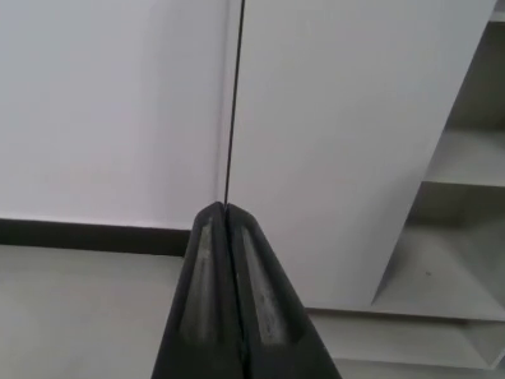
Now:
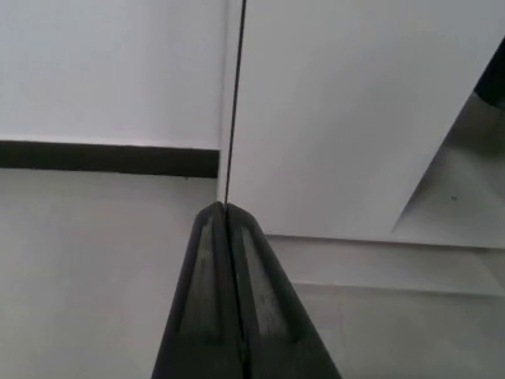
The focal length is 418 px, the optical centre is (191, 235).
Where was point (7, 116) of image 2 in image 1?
[21, 198]
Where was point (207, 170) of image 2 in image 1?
hidden
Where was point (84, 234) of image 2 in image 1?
[85, 306]
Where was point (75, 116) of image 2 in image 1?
[84, 199]
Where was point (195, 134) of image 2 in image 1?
[192, 217]
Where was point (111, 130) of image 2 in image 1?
[115, 212]
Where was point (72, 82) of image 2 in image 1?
[83, 169]
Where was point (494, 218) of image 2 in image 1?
[466, 292]
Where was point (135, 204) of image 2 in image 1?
[134, 280]
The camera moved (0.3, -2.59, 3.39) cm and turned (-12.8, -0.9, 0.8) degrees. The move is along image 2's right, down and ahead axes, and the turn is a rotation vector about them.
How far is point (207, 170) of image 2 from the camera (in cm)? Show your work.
Same point in image 1: hidden, so can't triangulate
Depth: about 56.9 cm
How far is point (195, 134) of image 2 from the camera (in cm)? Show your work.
Same point in image 1: (192, 217)
Lens distortion: small
With the camera's turn undone = (192, 217) rotated by (12.8, 0.9, -0.8) degrees = (198, 121)
Shift in y = 121 - 134 = -13 px
Pixels from centre = 121 - 235 = -114 px
Depth = (focal length * move down - pixels from centre * move ahead) / shift = (418 * (-2.59) - (-114) * 3.39) / (-13) = (-1082.62 - (-386.46)) / (-13) = -696.16 / (-13) = 53.6 cm
